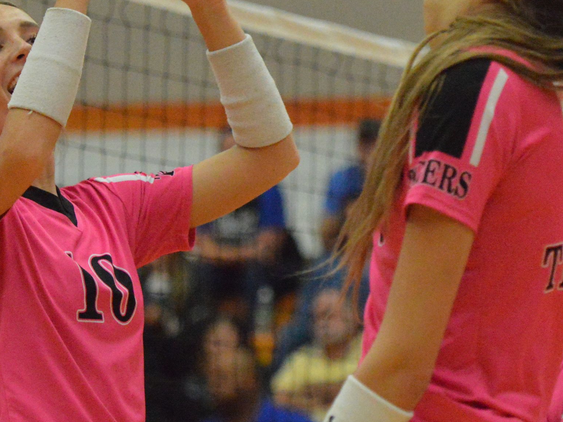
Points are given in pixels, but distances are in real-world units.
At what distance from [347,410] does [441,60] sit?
53 centimetres

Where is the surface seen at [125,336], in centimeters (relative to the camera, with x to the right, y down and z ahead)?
(-27, 21, 555)

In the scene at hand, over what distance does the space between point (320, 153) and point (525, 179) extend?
42.5 feet

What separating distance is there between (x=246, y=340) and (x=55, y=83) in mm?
9463

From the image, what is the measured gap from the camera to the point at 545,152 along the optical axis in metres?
4.44

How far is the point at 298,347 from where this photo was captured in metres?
15.9

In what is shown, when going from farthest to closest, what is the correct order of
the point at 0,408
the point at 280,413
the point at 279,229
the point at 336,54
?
the point at 336,54 > the point at 279,229 > the point at 280,413 > the point at 0,408

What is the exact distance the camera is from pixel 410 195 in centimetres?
423

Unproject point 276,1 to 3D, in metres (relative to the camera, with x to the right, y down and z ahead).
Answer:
(-0.04, -1.51, 23.44)

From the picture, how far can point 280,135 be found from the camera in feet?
19.7

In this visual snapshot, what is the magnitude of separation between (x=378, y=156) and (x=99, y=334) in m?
1.06

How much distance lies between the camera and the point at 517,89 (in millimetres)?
4360

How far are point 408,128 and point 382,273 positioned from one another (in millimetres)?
217

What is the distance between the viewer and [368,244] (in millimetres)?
4719

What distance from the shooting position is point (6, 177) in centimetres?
507

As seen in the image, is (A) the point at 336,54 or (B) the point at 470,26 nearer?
(B) the point at 470,26

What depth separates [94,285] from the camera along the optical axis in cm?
552

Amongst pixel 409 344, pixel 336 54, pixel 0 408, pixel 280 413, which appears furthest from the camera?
pixel 336 54

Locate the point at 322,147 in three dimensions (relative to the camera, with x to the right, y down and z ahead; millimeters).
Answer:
(274, -425, 21652)

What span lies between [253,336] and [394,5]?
8414mm

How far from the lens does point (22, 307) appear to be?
5376 millimetres

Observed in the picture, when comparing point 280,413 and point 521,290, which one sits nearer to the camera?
point 521,290

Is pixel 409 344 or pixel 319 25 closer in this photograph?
pixel 409 344
